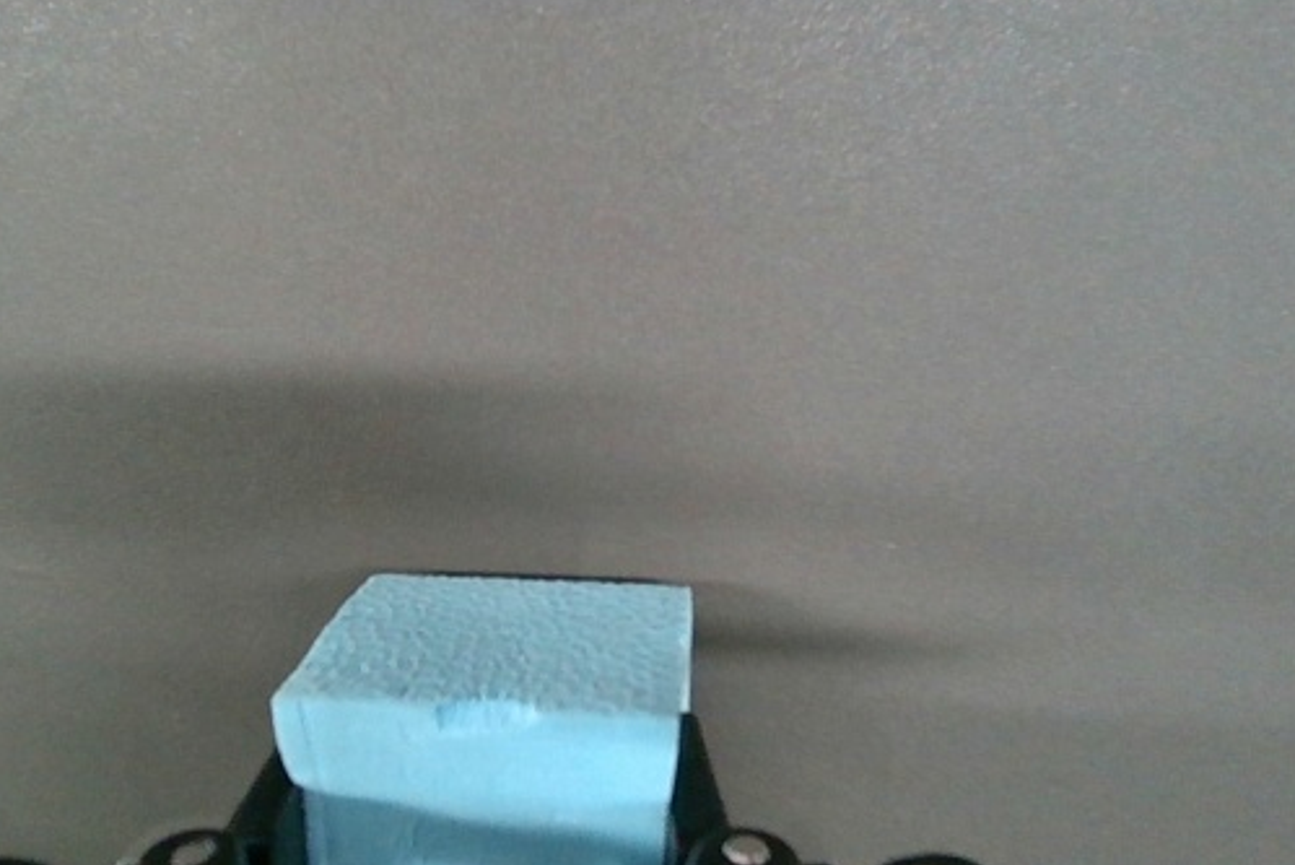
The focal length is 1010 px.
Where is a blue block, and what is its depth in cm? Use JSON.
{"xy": [476, 726], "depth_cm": 12.6}
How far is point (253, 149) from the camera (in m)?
0.182
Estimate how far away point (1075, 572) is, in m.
0.187
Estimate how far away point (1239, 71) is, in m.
0.167
